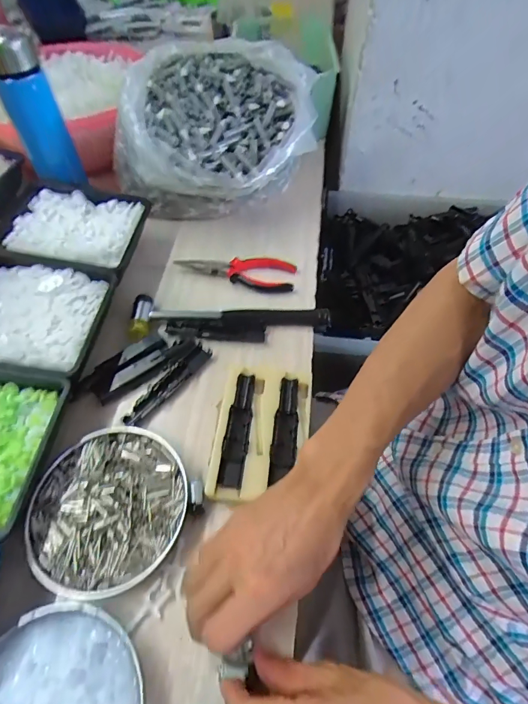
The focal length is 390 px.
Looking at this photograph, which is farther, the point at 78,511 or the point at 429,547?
the point at 429,547

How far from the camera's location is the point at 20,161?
1.937 feet

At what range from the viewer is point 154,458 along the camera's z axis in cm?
36.5

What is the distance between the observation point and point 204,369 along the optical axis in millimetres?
442

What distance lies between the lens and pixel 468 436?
372 millimetres

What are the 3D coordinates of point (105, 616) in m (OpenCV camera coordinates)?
(-0.119, 0.200, 0.293)

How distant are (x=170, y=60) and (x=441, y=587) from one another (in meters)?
0.734

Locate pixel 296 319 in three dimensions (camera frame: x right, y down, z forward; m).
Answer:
(0.039, -0.040, 0.478)

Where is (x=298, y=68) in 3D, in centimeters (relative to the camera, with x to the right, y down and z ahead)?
(4.9, -40.2, 55.0)

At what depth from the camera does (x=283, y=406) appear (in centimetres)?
39.6

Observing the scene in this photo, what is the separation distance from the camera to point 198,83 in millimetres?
555

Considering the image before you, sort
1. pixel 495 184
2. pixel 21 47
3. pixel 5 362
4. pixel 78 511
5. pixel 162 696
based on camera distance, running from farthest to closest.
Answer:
1. pixel 495 184
2. pixel 21 47
3. pixel 5 362
4. pixel 78 511
5. pixel 162 696

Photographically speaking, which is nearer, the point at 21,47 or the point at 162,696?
the point at 162,696

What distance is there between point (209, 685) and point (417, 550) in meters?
0.232

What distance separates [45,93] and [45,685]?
57.8 cm

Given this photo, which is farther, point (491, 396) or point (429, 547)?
point (429, 547)

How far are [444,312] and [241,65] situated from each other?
0.482 m

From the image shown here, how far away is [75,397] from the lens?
0.416m

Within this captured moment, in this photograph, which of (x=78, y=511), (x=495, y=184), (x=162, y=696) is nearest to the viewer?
(x=162, y=696)

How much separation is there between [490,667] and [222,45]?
814mm

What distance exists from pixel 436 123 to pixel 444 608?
2.273 feet

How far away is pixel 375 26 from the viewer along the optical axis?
1.760 feet

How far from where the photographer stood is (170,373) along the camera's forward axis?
434 millimetres
